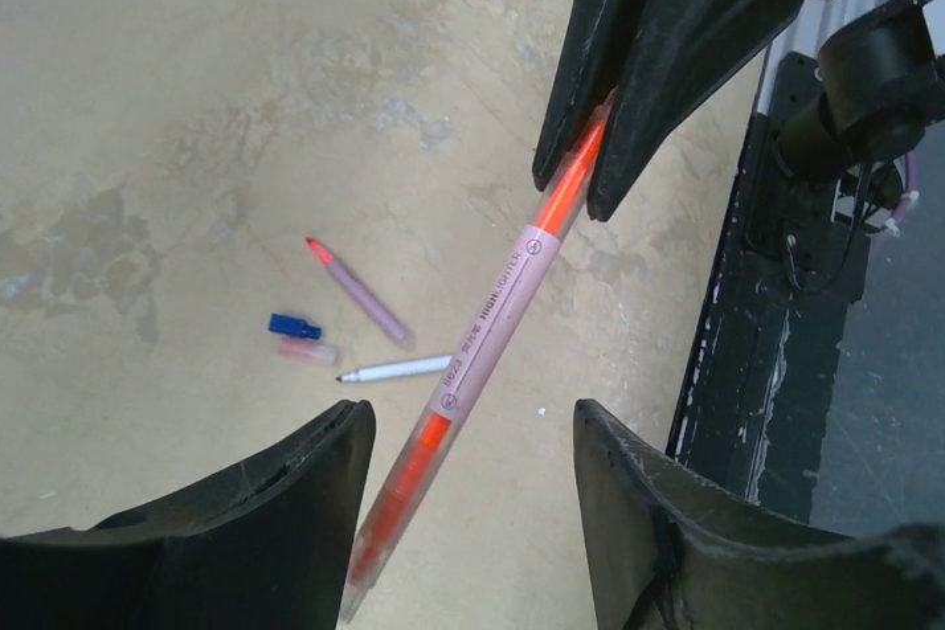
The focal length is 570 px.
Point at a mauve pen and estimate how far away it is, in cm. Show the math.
Location: (360, 294)
Edge pixels: (308, 238), (410, 346)
Apparent span = √((410 - 308)² + (346 - 238)²) = 149 px
True span ≈ 10.6 cm
Distance from the camera = focal length · true span / apparent span = 570 · 10.6 / 149 = 40.6 cm
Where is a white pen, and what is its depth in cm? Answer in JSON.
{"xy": [395, 371], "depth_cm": 39.6}
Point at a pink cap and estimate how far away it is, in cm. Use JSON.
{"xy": [307, 350], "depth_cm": 39.0}
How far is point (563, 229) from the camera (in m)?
0.134
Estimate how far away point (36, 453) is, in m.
0.353
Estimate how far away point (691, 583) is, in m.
0.062
